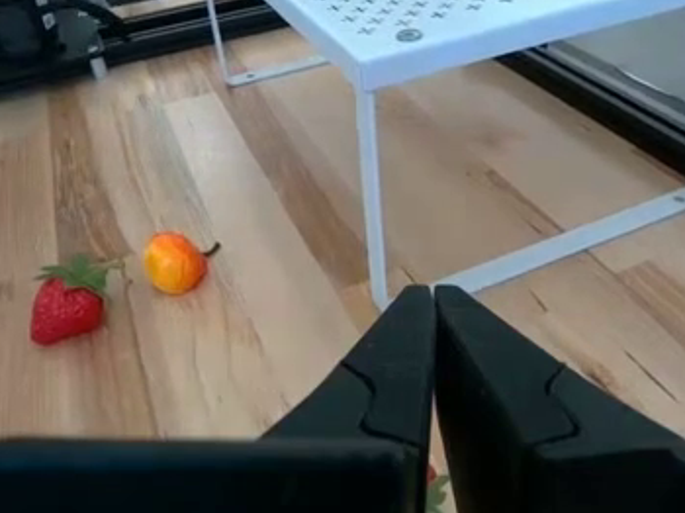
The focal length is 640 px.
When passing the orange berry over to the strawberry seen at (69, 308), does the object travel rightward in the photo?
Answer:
no
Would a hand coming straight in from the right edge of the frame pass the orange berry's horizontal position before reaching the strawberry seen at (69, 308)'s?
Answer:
yes
